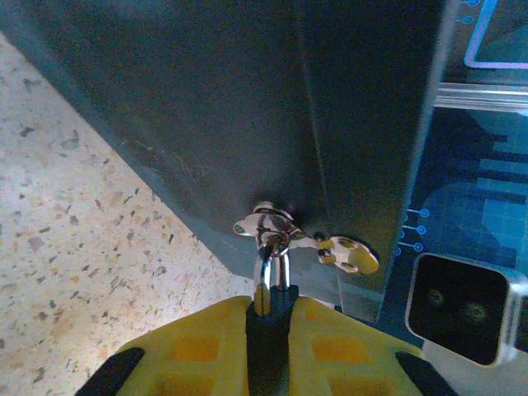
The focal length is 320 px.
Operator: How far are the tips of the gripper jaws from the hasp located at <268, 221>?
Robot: ~3.1 cm
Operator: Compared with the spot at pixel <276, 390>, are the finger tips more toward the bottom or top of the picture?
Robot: Top
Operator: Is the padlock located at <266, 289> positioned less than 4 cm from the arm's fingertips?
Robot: Yes
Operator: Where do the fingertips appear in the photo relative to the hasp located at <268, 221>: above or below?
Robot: Below
